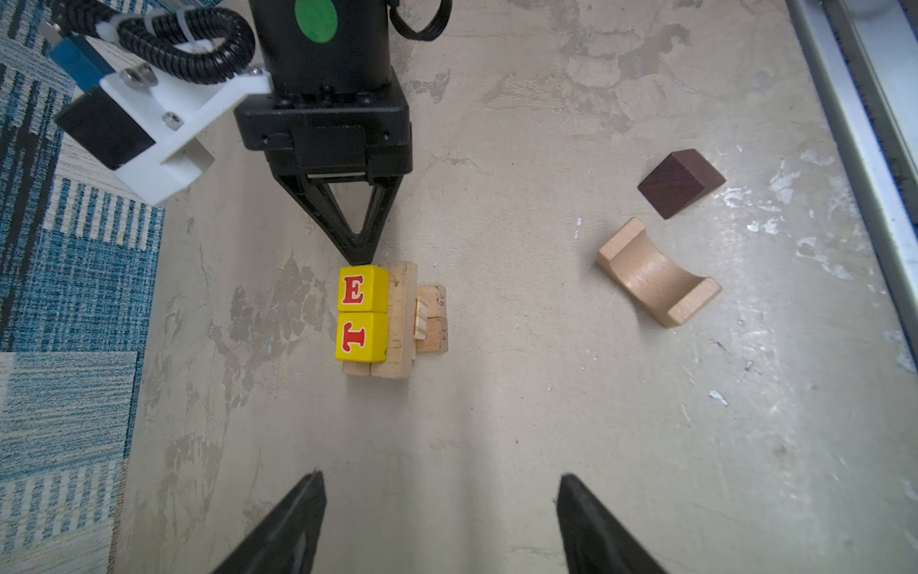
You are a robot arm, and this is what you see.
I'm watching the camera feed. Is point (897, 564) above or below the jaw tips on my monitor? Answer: Below
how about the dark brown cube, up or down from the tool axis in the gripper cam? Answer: Up
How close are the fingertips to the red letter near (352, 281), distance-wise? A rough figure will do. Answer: 6 inches
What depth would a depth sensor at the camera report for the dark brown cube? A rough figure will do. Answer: 8 inches
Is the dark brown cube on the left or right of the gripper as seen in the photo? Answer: Right
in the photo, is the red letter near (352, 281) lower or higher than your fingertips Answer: Higher
